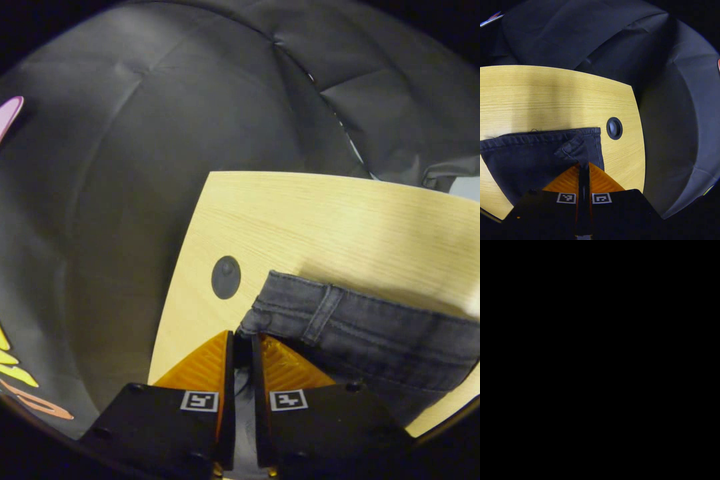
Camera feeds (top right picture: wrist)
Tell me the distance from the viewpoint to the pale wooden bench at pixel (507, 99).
It's about 122 mm away.
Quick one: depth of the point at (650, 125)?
The camera is 291 mm from the point at (650, 125).
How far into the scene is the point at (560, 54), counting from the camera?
Roughly 385 mm.
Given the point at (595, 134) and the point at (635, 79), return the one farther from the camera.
Looks like the point at (635, 79).
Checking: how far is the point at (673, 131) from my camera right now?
233 mm.
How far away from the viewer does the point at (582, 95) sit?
Around 221 mm.
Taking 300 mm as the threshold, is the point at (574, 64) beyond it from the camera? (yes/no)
Yes
